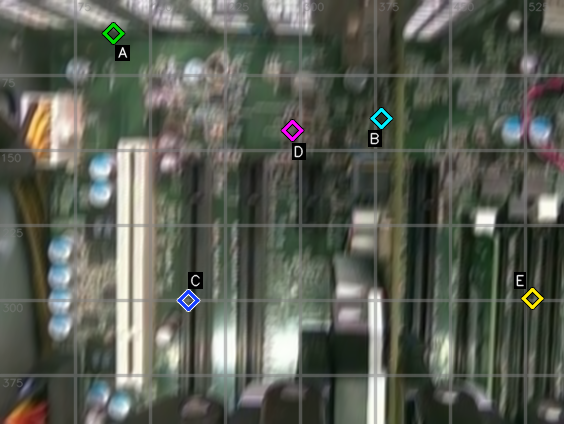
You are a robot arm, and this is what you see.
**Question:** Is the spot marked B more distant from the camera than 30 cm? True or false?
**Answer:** false

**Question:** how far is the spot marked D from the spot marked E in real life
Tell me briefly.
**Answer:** It comes to 10.8 cm.

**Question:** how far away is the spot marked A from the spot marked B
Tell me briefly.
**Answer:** ~10.0 cm

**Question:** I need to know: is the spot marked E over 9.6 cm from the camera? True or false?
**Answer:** true

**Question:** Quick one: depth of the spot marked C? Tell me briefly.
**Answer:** About 22.1 cm from the camera.

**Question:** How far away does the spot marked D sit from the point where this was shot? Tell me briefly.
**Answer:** It's 21.2 cm away.

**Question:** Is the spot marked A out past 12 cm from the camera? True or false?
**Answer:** true

